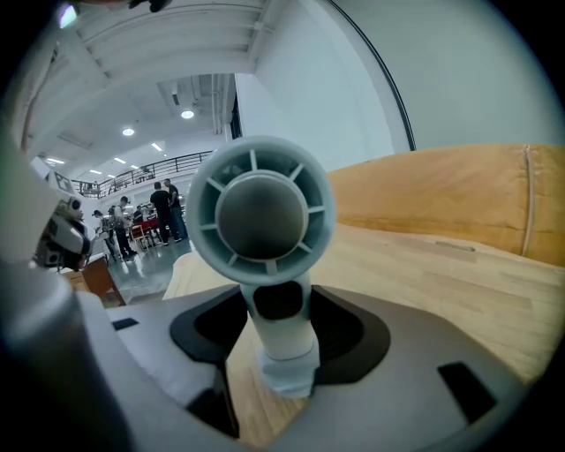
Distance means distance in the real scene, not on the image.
the spot at (x=338, y=109)–the spot at (x=270, y=222) distance ... 31.3 in
the spot at (x=338, y=109) depth estimate ... 20.7 in
d(the spot at (x=331, y=164), the spot at (x=361, y=283)) ... 26.1 in
the spot at (x=398, y=290) depth value ... 6.7 in
the spot at (x=319, y=177) camera range ... 2.4 in
farthest of the spot at (x=361, y=283) and the spot at (x=270, y=222) ... the spot at (x=361, y=283)
the spot at (x=172, y=252) depth estimate ... 93.9 in
